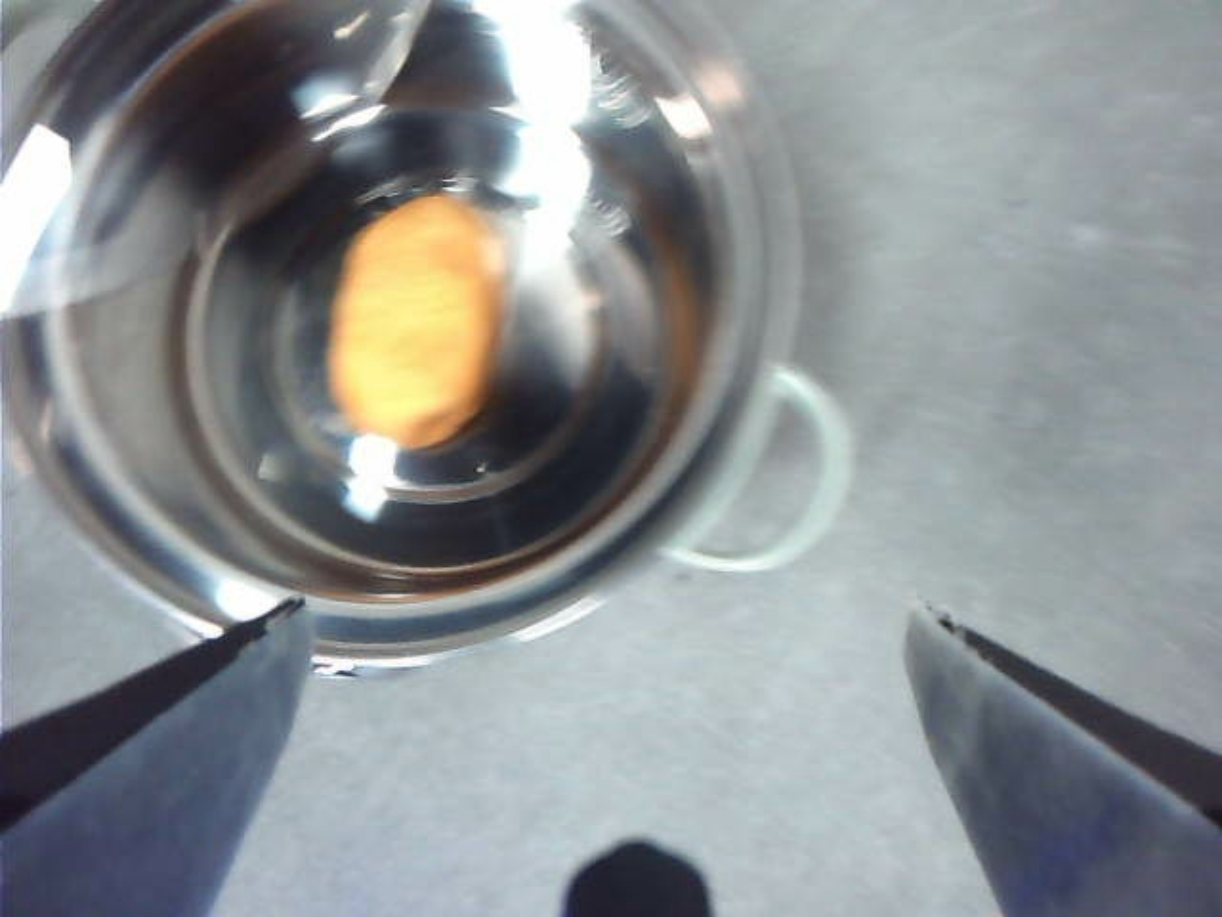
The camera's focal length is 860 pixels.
How wide must the gripper open to fit around the single potato?
5.4 cm
What's the end-to-end length of the single potato?
8.8 cm
Find the distance between the pot and the camera.
27.7 cm
